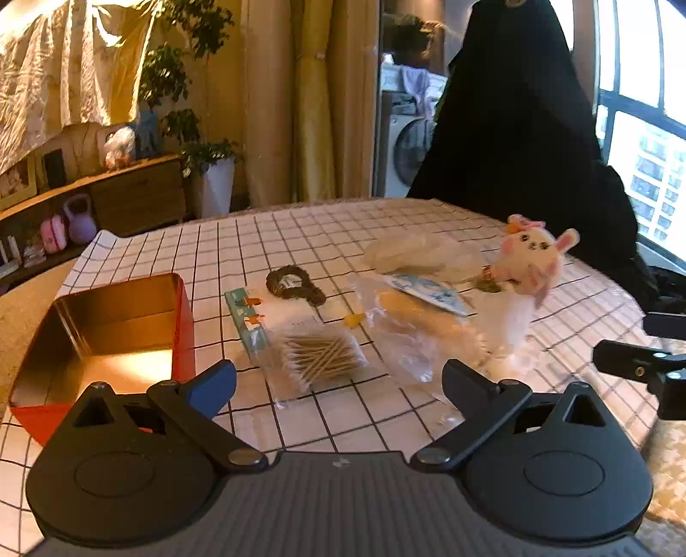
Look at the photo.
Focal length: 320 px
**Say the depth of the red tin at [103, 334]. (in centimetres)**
32.3 centimetres

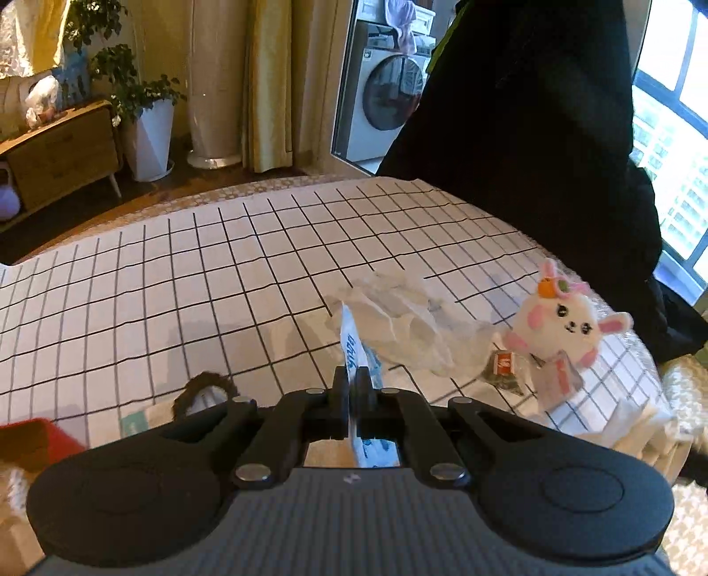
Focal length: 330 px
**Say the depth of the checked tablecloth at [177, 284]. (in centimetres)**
34.5 centimetres

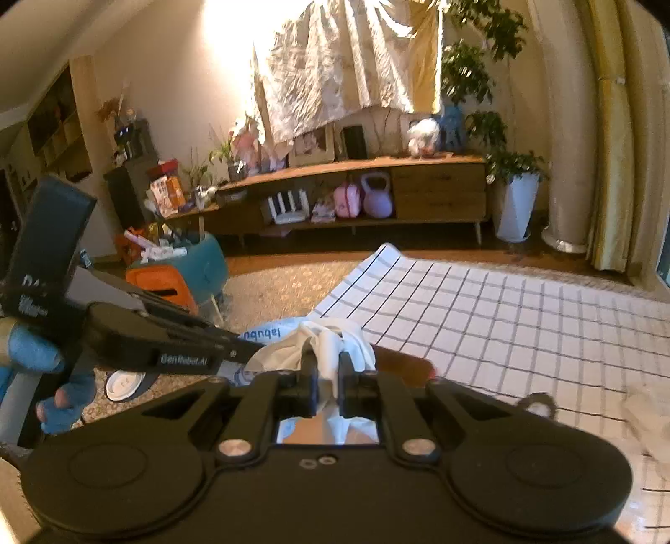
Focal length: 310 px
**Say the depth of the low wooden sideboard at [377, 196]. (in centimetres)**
168.0 centimetres

